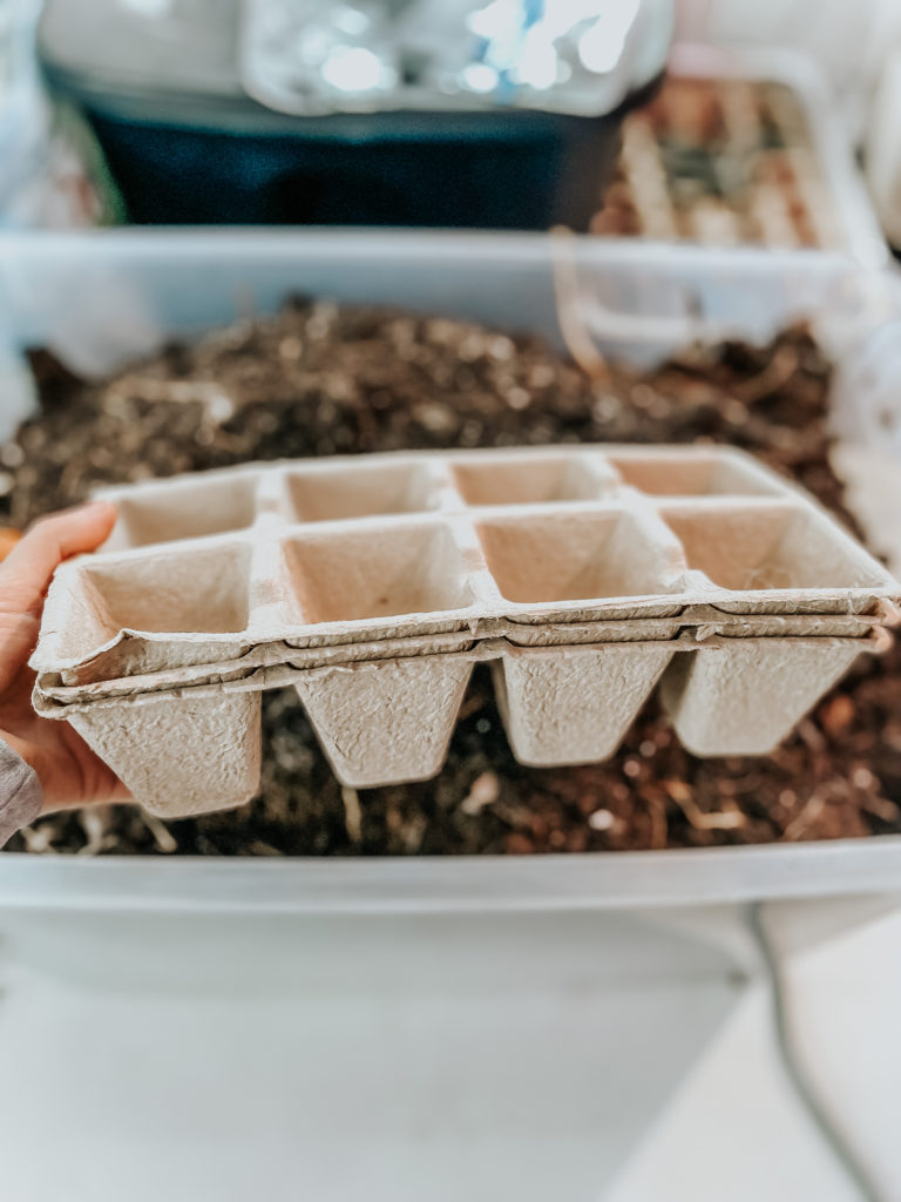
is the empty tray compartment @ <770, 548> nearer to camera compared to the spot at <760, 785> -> Yes
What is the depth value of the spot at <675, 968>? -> Approx. 27.2 cm
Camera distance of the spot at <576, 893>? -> Approx. 25.2 cm
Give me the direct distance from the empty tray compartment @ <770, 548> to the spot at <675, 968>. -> Approx. 12.4 cm
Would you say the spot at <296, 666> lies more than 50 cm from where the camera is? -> No
